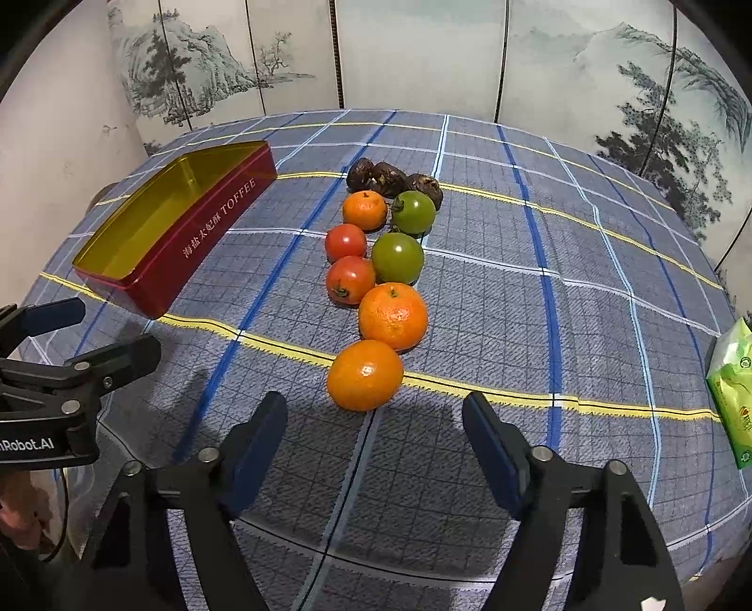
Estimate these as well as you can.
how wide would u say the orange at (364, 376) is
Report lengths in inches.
1.5 in
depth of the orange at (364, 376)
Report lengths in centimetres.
13.4 cm
